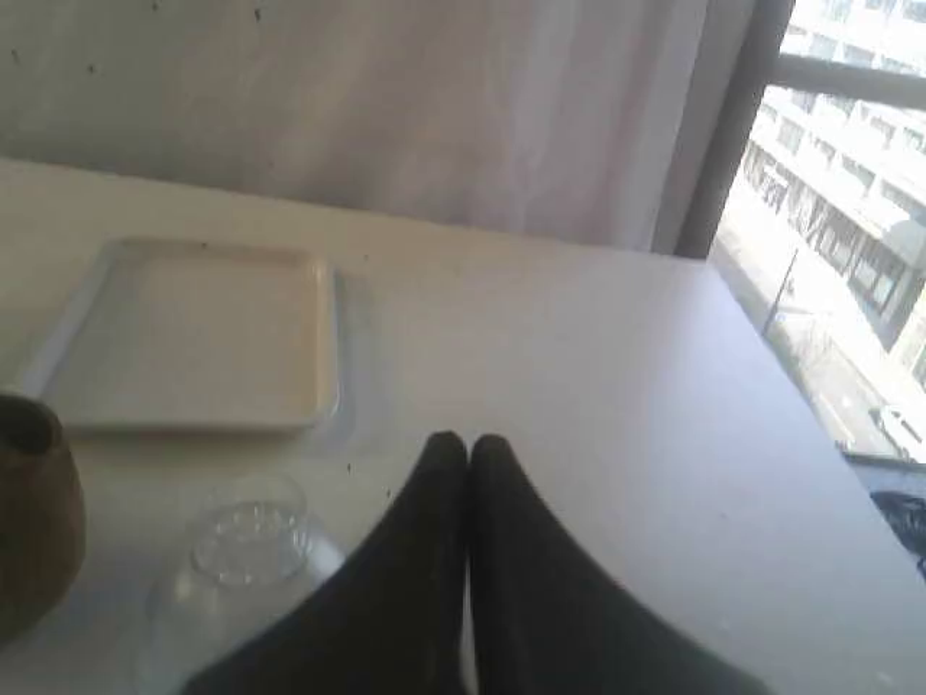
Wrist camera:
| the dark wooden cup at (31, 506) distance along gripper axis | 129 mm |
| the white tray at (197, 333) depth along approach from the fingertips | 367 mm |
| left or right from the jaws to the dark wooden cup at (31, 506) | left |
